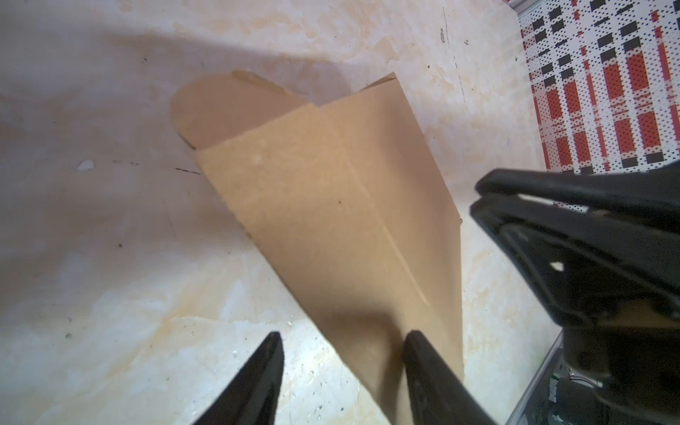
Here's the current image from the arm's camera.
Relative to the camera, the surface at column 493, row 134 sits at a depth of 0.435m.
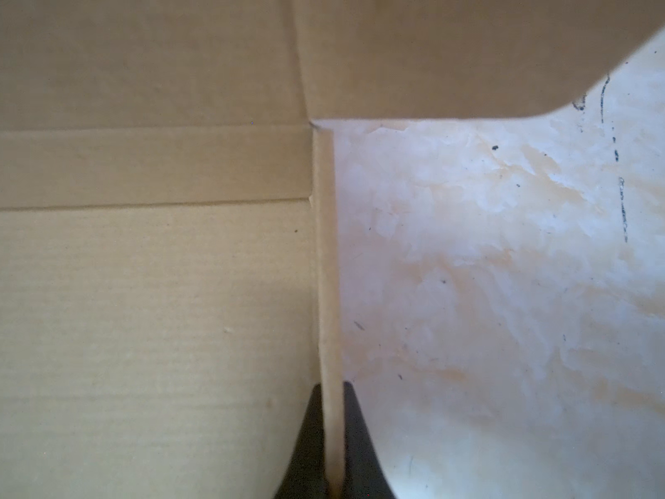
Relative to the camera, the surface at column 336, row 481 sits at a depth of 0.061m.
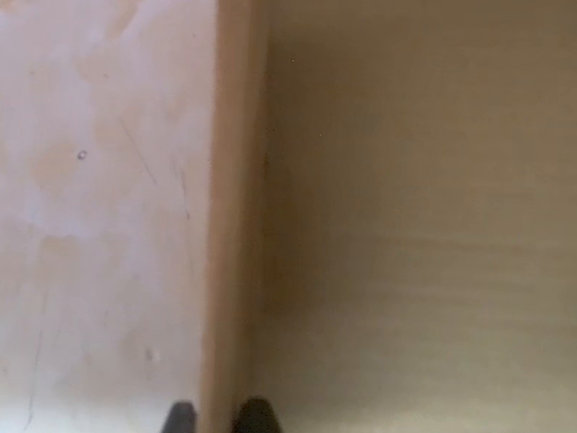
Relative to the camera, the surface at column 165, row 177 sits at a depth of 0.119m.
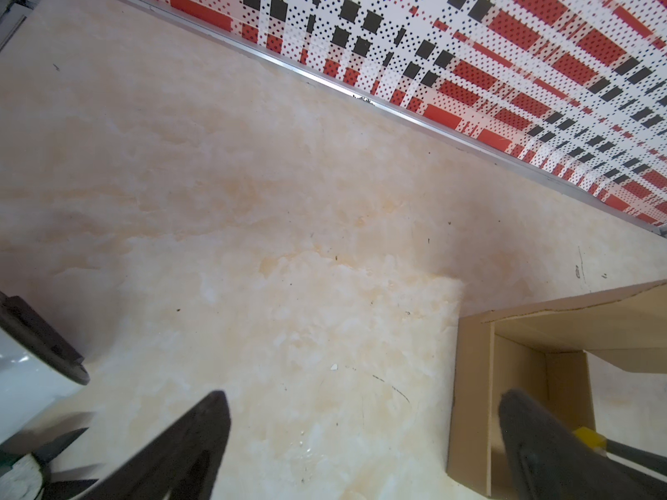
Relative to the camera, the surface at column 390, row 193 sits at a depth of 0.358m.
